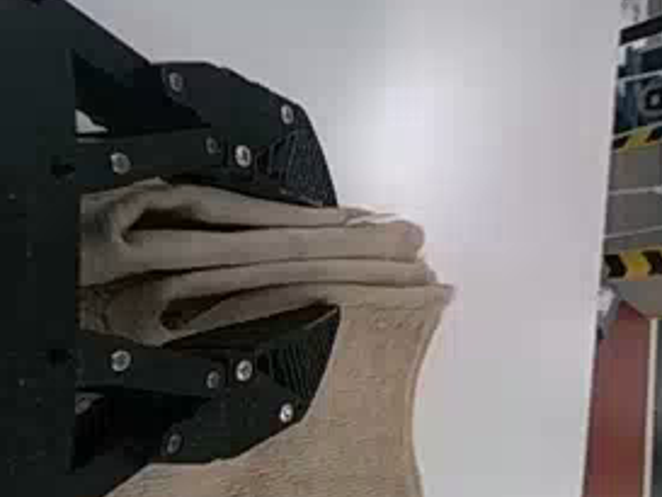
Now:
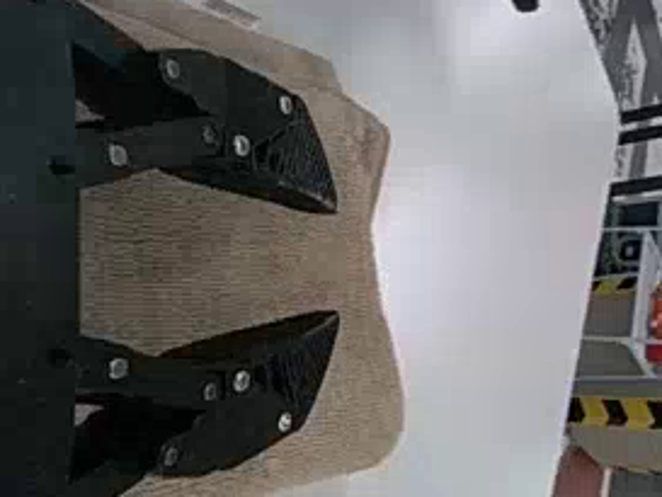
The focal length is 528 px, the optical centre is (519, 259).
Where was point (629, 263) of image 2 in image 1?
[655, 112]
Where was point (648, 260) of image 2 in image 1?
out of view
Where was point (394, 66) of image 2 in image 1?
out of view
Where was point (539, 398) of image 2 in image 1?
[574, 213]
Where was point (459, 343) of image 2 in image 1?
[487, 154]
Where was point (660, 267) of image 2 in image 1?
out of view
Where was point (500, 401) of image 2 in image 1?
[536, 212]
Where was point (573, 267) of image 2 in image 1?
[593, 86]
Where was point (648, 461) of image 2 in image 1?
out of view
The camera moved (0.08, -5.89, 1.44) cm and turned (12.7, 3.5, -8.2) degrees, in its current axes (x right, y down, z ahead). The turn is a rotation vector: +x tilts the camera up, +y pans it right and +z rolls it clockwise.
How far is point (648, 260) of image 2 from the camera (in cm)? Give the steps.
In image 1: out of view, so can't triangulate
Estimated depth ≈ 221.6 cm
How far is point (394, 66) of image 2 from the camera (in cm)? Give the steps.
In image 1: out of view, so can't triangulate
Estimated depth ≈ 36.0 cm
